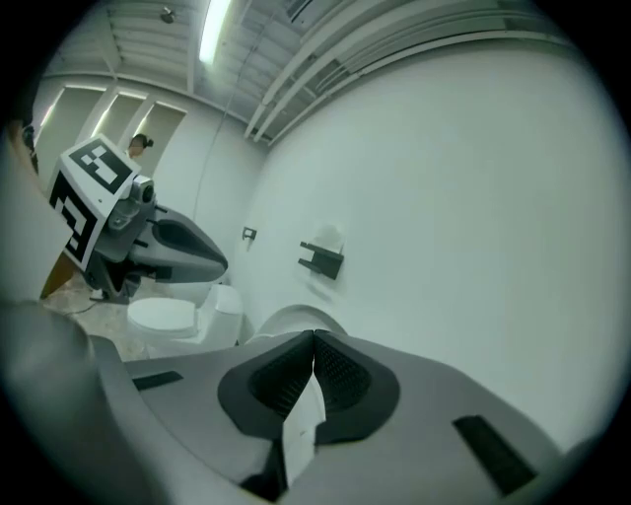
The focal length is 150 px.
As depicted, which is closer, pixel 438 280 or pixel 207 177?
pixel 438 280

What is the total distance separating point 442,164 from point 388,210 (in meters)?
0.24

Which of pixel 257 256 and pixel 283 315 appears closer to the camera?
pixel 283 315

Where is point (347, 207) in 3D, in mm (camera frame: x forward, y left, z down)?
(603, -131, -197)

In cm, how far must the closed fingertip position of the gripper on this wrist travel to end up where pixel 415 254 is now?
39.0

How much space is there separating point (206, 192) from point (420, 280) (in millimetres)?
2626

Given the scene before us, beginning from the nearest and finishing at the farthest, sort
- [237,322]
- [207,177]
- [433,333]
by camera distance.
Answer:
1. [433,333]
2. [237,322]
3. [207,177]

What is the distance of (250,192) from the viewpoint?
2.22 m

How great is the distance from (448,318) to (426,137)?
0.60 metres

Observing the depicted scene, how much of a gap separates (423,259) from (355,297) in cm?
24.1

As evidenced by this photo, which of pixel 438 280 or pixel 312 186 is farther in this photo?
pixel 312 186

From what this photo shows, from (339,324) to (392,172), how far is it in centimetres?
54.4

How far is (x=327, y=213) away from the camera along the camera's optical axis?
0.69 meters

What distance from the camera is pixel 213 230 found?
1.97 meters

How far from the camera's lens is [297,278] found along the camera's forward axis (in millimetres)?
738

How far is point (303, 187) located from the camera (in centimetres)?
94.1

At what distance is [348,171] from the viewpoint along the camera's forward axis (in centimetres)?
65.4

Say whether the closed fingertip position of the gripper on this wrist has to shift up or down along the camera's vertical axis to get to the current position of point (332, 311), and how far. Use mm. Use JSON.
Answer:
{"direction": "down", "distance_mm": 160}

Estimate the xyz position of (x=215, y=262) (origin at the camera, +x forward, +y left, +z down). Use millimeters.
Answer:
(160, 123, 11)

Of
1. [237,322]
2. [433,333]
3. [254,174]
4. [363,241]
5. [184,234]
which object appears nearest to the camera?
[184,234]

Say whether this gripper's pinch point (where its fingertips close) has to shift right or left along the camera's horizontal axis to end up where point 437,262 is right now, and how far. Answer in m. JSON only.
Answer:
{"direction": "right", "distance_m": 0.320}

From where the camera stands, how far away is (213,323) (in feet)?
2.27

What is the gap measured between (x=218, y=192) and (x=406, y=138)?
7.968ft

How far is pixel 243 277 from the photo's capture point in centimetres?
141.4

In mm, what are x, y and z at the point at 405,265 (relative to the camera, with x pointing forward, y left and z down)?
(383, -253, 33)

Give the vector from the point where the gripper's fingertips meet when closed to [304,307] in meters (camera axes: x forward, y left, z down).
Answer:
(0.240, 0.023, 0.076)

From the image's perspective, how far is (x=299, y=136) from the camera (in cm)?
135.8
